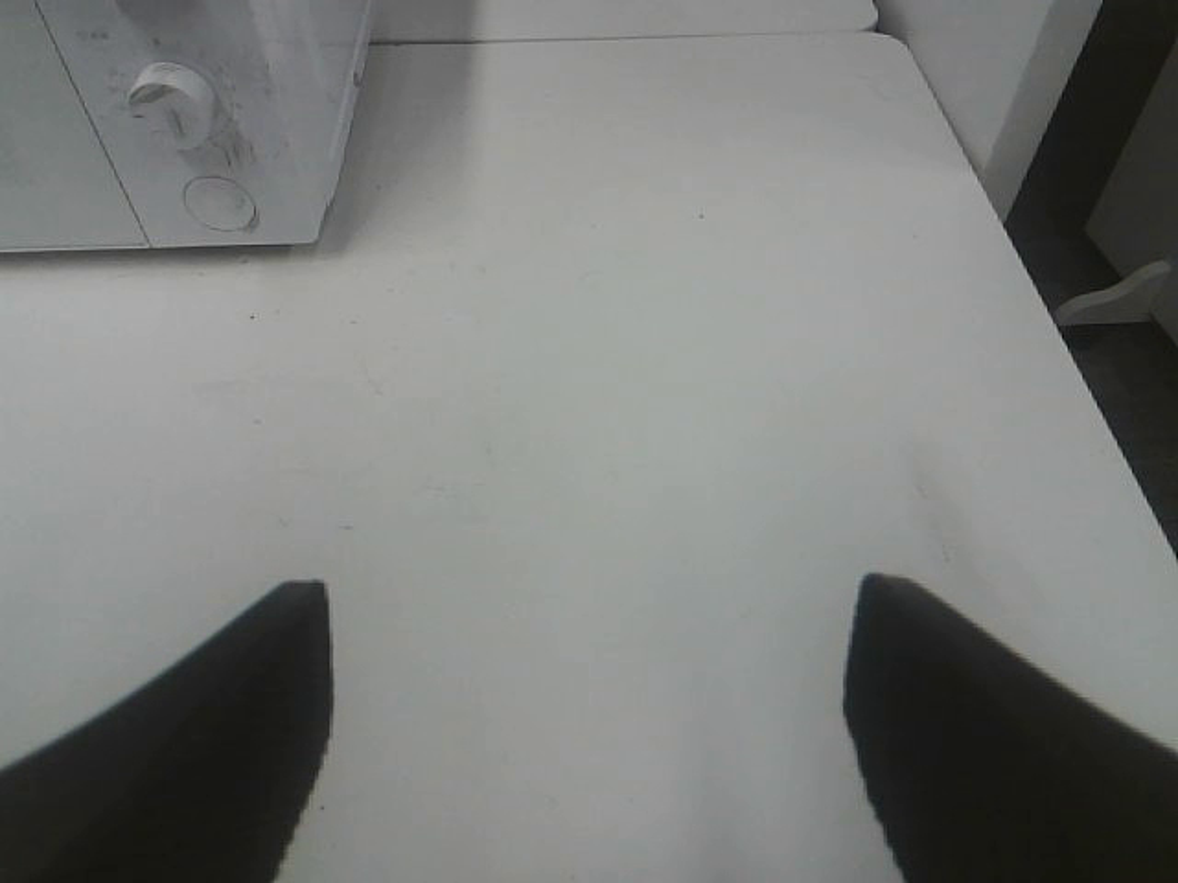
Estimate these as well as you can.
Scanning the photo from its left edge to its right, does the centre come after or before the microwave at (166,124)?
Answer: after
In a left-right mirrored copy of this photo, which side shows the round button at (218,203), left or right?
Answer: right
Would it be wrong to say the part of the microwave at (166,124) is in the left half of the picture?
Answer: no
